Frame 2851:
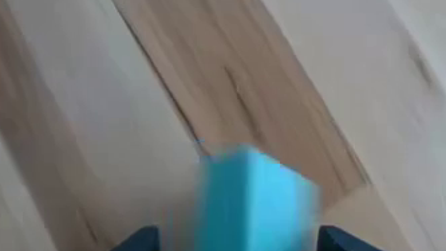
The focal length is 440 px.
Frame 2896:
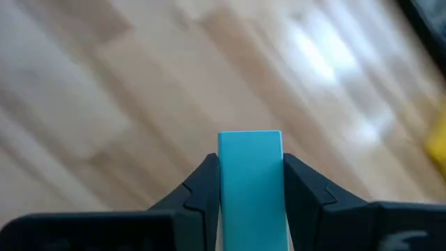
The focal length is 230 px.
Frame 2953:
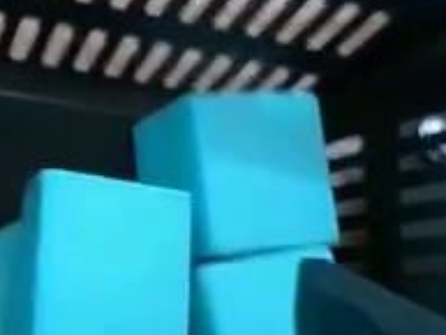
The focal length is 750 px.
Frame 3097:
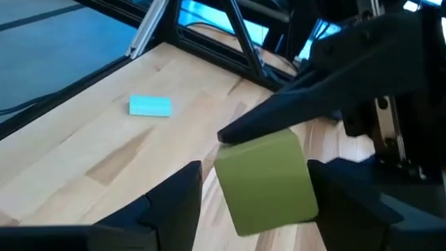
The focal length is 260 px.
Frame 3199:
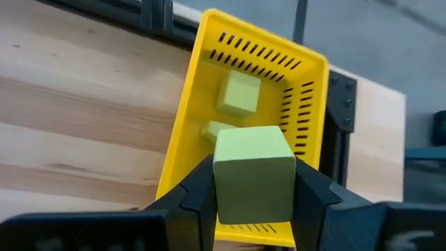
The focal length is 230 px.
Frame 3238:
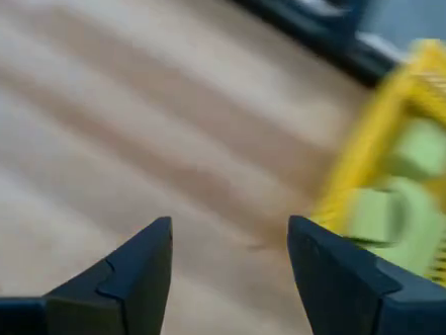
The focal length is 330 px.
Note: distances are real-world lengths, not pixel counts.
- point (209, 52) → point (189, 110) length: 0.05 metres
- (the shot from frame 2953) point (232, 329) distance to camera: 0.13 metres
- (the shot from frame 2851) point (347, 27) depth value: 0.15 metres
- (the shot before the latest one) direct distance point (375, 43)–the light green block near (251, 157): 1.99 metres
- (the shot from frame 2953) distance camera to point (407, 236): 0.16 metres
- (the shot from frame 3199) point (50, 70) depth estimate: 0.17 metres
